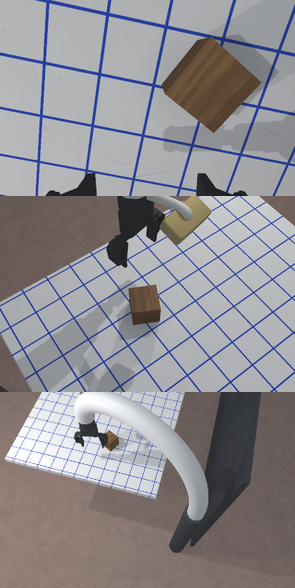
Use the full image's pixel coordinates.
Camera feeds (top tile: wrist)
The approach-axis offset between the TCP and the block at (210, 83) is 0.03m.
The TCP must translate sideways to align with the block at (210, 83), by 0.05m right.
